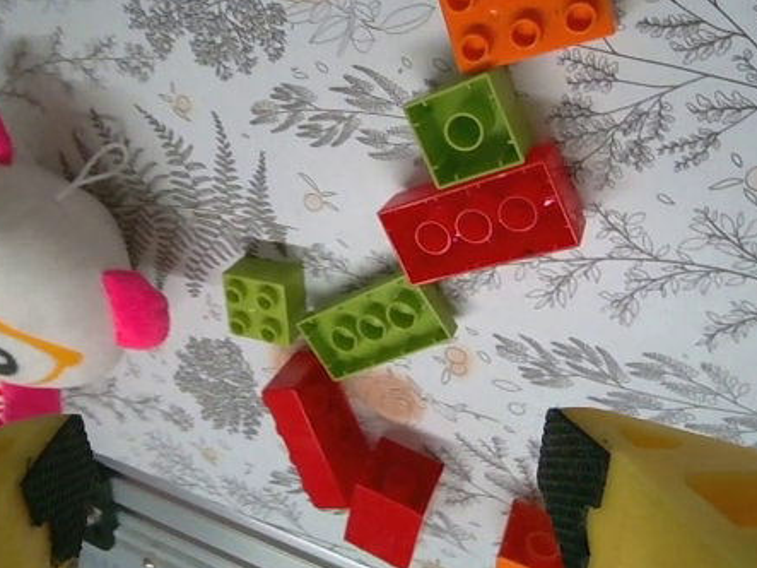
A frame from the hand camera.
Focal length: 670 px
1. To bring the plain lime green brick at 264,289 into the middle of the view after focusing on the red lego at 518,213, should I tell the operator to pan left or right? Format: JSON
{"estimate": "left"}
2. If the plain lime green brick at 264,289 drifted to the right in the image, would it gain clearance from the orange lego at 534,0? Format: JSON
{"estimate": "no"}
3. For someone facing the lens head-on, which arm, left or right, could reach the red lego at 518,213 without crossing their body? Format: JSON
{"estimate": "left"}
